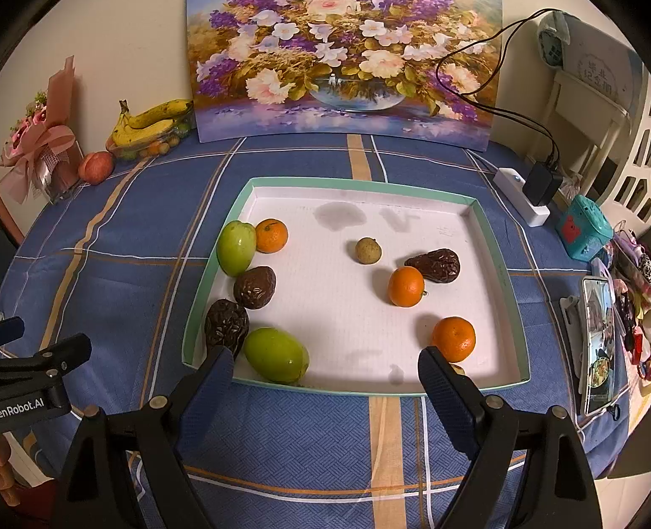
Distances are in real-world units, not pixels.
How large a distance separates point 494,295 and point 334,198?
0.706 feet

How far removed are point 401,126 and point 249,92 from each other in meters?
0.282

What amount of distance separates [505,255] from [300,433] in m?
0.299

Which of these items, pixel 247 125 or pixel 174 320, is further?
pixel 247 125

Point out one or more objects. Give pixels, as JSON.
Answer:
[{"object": "small fruit", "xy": [459, 370]}]

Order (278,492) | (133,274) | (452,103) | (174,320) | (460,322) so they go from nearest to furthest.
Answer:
1. (278,492)
2. (460,322)
3. (174,320)
4. (133,274)
5. (452,103)

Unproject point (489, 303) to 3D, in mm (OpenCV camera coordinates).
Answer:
(168, 38, 224)

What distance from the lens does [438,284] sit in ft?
0.782

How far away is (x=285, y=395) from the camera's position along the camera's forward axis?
7.03 inches

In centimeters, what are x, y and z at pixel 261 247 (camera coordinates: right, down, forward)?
(-6.1, -1.6, 24.1)

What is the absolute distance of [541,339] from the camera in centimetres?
19.8

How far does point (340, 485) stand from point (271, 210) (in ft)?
0.930

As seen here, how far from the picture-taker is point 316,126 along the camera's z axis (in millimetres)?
419

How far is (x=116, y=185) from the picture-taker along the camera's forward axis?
14.28 inches

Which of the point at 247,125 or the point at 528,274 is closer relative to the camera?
the point at 528,274

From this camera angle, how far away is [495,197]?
1.099 ft

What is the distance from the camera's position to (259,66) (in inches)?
13.35

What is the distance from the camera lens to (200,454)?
0.142m
